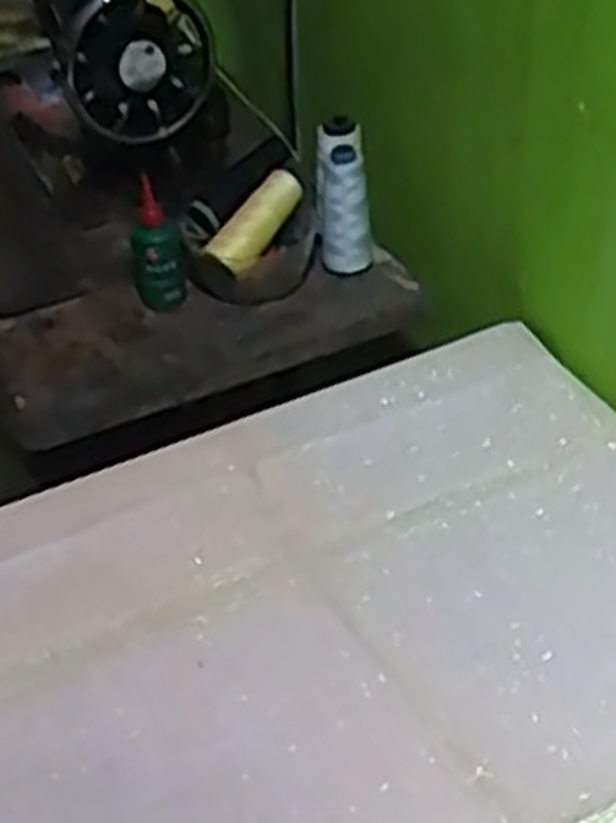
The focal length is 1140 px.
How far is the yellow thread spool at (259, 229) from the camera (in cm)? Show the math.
Opposite edges: (298, 178), (221, 265)
Real size ≈ 10.3 cm
Apparent size = √((298 − 221)² + (265 − 178)²) = 116 px
Distance from the camera = focal length × real size ÷ apparent size = 1140 × 10.3 ÷ 116 = 101.2 cm
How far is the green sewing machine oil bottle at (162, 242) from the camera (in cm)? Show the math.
Opposite edges: (145, 173), (158, 312)
Real size ≈ 12.2 cm
Apparent size = √((158 − 145)² + (312 − 173)²) = 140 px
Distance from the camera = focal length × real size ÷ apparent size = 1140 × 12.2 ÷ 140 = 99.3 cm
